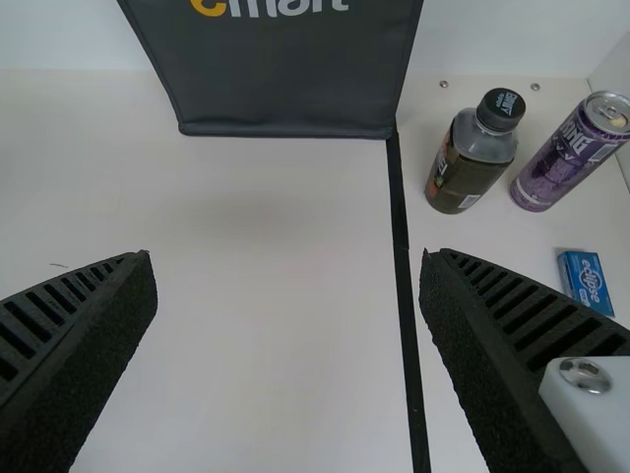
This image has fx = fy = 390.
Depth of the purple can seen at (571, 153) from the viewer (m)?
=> 0.398 m
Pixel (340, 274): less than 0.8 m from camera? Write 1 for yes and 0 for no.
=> 1
